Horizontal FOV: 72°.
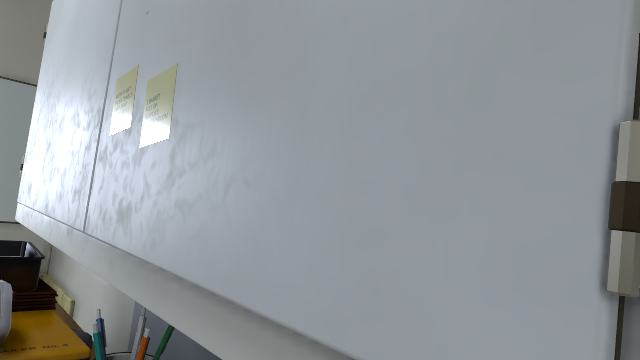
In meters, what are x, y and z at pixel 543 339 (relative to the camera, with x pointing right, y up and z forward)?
(0.078, -0.056, 0.153)

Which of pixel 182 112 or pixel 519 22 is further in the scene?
pixel 182 112

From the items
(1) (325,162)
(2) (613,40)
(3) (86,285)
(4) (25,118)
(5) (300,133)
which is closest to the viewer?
(2) (613,40)

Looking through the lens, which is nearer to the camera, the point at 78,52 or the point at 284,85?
the point at 284,85

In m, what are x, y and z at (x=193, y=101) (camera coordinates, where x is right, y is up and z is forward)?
(-0.113, 0.070, 0.392)

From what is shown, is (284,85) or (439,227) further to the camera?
(284,85)

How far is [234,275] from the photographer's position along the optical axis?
0.994 ft

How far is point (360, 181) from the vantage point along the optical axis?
22.8 centimetres

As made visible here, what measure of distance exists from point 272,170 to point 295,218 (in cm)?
4.2

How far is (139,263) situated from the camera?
0.48 metres

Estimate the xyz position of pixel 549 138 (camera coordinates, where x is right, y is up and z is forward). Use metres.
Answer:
(0.085, 0.015, 0.161)

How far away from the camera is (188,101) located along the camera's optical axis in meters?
0.40

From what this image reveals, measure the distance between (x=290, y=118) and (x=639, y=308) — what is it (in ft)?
0.66

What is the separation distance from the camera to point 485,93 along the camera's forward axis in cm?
18.3

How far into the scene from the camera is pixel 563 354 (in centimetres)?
14.8

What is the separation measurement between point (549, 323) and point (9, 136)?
2.47 m

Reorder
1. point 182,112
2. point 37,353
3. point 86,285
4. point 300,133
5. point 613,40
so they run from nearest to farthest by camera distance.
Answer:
point 613,40 → point 300,133 → point 182,112 → point 37,353 → point 86,285

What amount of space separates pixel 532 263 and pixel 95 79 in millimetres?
671

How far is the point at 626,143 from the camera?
0.461 ft

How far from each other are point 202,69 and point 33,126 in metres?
0.83

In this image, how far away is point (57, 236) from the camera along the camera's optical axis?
771mm

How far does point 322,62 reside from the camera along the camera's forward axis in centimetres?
26.5

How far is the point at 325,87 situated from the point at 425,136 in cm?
8.1
